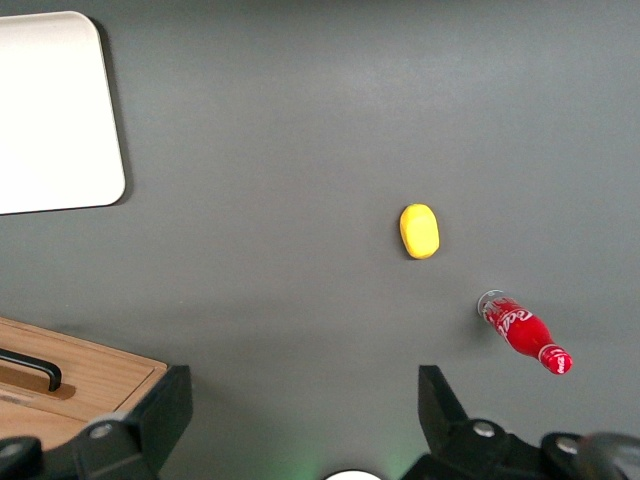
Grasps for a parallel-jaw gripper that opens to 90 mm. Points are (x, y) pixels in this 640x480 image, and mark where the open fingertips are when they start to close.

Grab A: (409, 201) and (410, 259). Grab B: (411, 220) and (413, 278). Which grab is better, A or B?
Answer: A

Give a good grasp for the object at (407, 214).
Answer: [[393, 235], [440, 225]]

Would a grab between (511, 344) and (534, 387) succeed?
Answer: No

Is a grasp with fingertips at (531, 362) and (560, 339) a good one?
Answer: Yes

